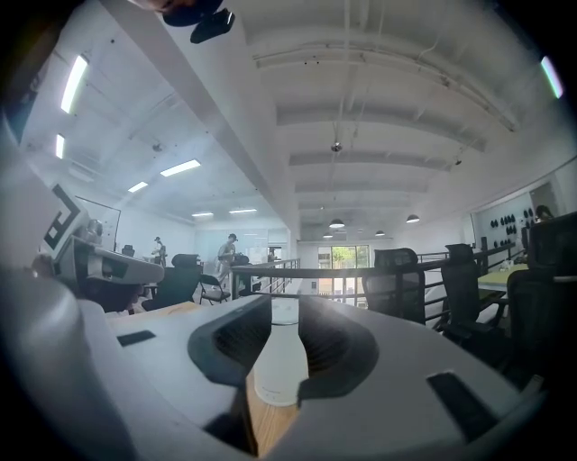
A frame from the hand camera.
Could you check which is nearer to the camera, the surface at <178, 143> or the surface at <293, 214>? The surface at <178, 143>.
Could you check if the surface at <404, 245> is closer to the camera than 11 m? Yes.
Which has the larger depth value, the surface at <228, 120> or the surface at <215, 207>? The surface at <215, 207>.
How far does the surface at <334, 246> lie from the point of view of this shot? 5.7 m.
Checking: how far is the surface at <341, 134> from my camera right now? 2.5 m.
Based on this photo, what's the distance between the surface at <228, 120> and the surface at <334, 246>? 5.7 m.
